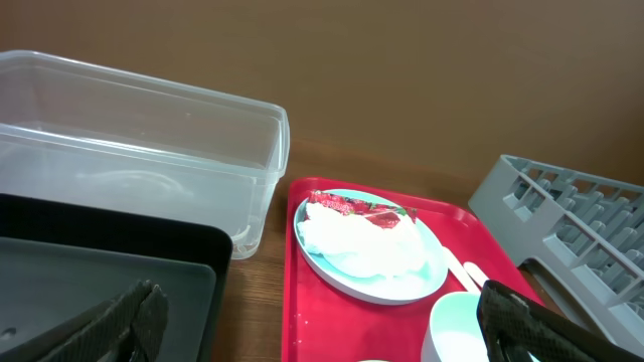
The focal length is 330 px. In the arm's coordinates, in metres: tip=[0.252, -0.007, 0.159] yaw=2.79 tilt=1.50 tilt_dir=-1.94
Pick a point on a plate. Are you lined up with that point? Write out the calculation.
Plate: at (396, 291)
Spot straight below the gripper: below the picture
Error right in the picture ~ 0.126 m
Error up in the picture ~ 0.172 m
Picture right, in the arm's axes = (cos(yaw), sin(yaw)) = (cos(2.79), sin(2.79)) = (-0.939, 0.344)
Picture up, in the arm's axes = (-sin(yaw), cos(yaw)) = (-0.344, -0.939)
Move = error right * picture right + error up * picture up = 0.126 * (-0.939, 0.344) + 0.172 * (-0.344, -0.939) = (-0.177, -0.118) m
Target = tip + move = (0.252, -0.007) + (-0.177, -0.118) = (0.075, -0.125) m
Distance to move = sqrt((-0.177)**2 + (-0.118)**2) = 0.213 m
Lined up (within 0.02 m)? 0.213 >= 0.02, so no
